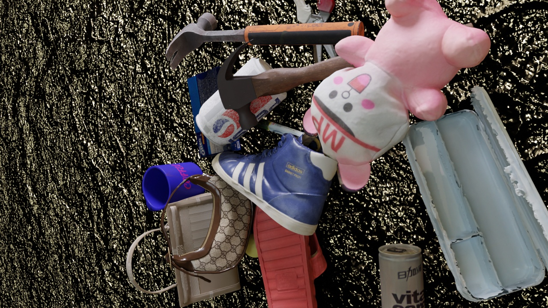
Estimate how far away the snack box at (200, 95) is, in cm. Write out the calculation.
Opposite edges: (203, 72), (220, 152)
True size across the view ~ 14.6 cm
Size in pixels = sqrt((220 - 203)**2 + (152 - 72)**2) = 82 px
Focal length ~ 390 px
Distance from the camera = focal length * true size / size in pixels = 390 * 14.6 / 82 = 69.4 cm
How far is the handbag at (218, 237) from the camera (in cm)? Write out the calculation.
Opposite edges: (207, 174), (207, 282)
True size across the view ~ 17.2 cm
Size in pixels = 282 - 174 = 108 px
Distance from the camera = focal length * true size / size in pixels = 390 * 17.2 / 108 = 62.1 cm
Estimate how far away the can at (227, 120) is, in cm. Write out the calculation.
Opposite edges: (200, 131), (272, 69)
True size across the view ~ 14.8 cm
Size in pixels = sqrt((272 - 200)**2 + (131 - 69)**2) = 95 px
Distance from the camera = focal length * true size / size in pixels = 390 * 14.8 / 95 = 60.8 cm
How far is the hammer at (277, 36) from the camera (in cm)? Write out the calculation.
Opposite edges: (166, 54), (362, 22)
True size across the view ~ 29.4 cm
Size in pixels = sqrt((362 - 166)**2 + (54 - 22)**2) = 199 px
Distance from the camera = focal length * true size / size in pixels = 390 * 29.4 / 199 = 57.6 cm
